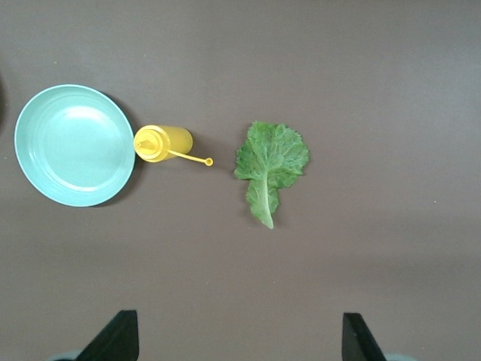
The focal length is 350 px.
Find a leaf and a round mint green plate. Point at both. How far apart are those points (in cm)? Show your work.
Leaf: at (273, 155), depth ≈ 57.2 cm
Round mint green plate: at (72, 137), depth ≈ 58.3 cm
Offset in the image plane ≈ 33.9 cm
Depth offset = 58.3 − 57.2 = 1.1 cm
Straight-line distance = √(offset in the image plane² + depth offset²) = √(33.9² + 1.1²) = 33.9 cm
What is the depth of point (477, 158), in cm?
58.5
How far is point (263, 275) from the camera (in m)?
0.627
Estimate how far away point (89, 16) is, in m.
0.554
